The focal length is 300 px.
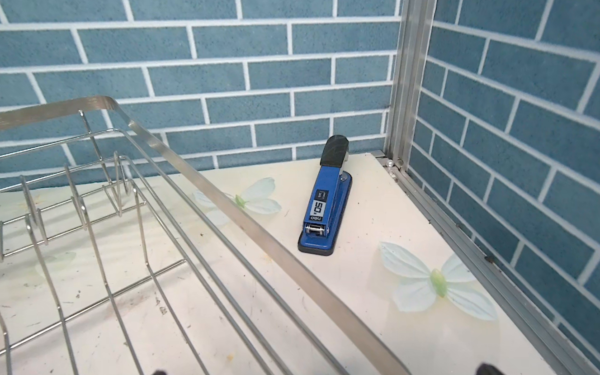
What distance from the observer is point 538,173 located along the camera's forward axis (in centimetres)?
28.1

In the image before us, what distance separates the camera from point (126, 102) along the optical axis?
16.87 inches

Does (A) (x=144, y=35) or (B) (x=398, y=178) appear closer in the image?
(A) (x=144, y=35)

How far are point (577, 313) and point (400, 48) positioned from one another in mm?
375

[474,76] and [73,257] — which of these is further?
[474,76]

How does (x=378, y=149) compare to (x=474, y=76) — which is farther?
(x=378, y=149)

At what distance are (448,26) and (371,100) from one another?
14.2 cm

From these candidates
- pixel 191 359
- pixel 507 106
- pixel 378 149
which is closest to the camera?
pixel 191 359

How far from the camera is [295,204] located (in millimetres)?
377

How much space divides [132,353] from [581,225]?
14.70 inches

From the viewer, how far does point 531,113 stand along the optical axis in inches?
11.15

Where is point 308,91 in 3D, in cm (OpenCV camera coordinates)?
(1.5, -13.4, 47.1)

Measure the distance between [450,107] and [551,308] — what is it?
0.25 meters

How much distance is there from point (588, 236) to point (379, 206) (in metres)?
0.20

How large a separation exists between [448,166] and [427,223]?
4.79 inches

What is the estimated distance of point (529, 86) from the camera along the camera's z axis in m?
0.28

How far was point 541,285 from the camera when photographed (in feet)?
0.95

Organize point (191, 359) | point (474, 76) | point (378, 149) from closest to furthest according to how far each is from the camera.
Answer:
point (191, 359) < point (474, 76) < point (378, 149)

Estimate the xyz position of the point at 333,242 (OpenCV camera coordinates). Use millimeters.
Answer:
(36, 54, 307)

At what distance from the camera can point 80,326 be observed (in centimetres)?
24.5

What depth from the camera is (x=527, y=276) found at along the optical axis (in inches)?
12.05

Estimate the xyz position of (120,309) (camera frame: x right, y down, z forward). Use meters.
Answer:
(-0.148, 0.096, 0.256)

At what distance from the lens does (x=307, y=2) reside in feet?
1.37
